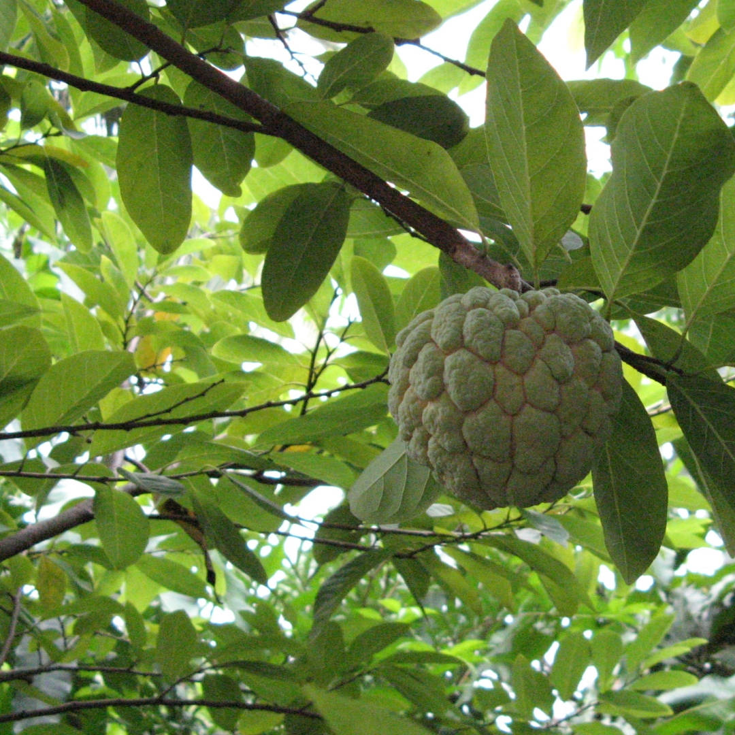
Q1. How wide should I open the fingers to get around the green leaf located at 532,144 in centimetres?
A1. About 3.5 centimetres across.

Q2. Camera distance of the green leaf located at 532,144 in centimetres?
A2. It's about 42.1 centimetres away.

